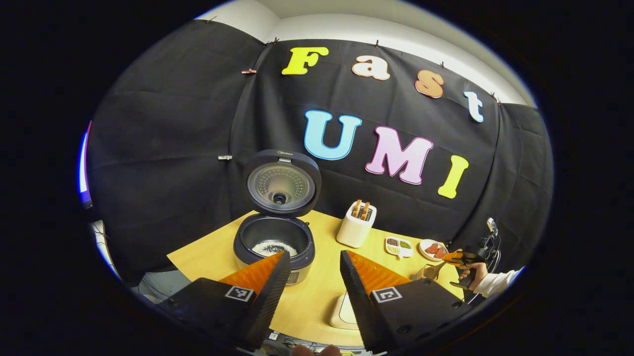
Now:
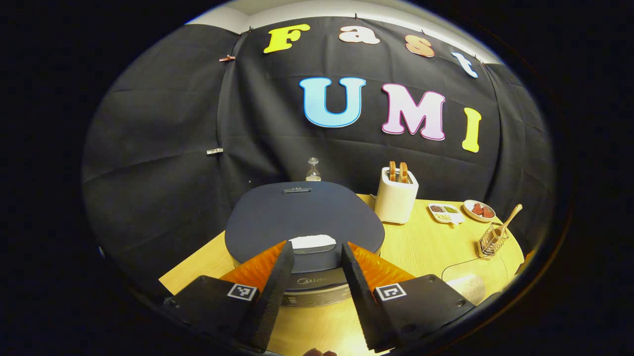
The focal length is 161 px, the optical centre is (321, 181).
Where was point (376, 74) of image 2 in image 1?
[373, 115]
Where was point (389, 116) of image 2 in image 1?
[374, 157]
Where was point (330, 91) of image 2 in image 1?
[329, 126]
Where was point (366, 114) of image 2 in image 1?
[355, 152]
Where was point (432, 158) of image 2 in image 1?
[404, 198]
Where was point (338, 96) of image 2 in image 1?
[334, 132]
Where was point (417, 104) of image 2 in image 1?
[403, 149]
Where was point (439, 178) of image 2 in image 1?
[407, 216]
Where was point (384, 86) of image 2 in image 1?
[377, 128]
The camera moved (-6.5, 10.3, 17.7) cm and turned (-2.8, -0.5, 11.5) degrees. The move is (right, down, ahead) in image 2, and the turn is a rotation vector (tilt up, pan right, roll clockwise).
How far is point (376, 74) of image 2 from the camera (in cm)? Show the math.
In image 1: (373, 115)
Lens distortion: too large to triangulate
Depth by eye ≈ 59.7 cm
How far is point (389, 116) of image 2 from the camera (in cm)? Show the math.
In image 1: (374, 157)
Lens distortion: too large to triangulate
Depth by eye ≈ 66.0 cm
